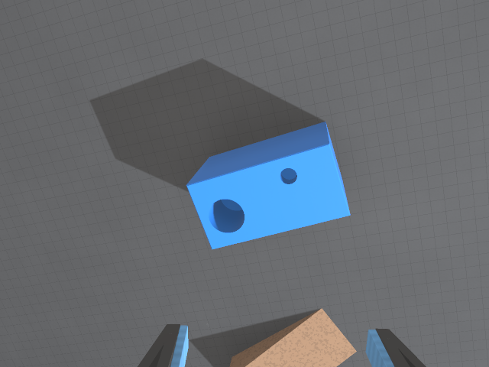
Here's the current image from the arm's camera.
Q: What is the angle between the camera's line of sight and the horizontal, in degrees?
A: around 69°
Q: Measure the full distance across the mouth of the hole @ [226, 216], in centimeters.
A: around 1.9 cm
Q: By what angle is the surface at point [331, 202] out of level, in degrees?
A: around 0°
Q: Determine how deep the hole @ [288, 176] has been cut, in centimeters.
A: around 0.7 cm
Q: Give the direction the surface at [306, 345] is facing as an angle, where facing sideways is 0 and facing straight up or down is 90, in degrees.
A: around 74°
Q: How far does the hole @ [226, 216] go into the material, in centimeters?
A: around 3.0 cm
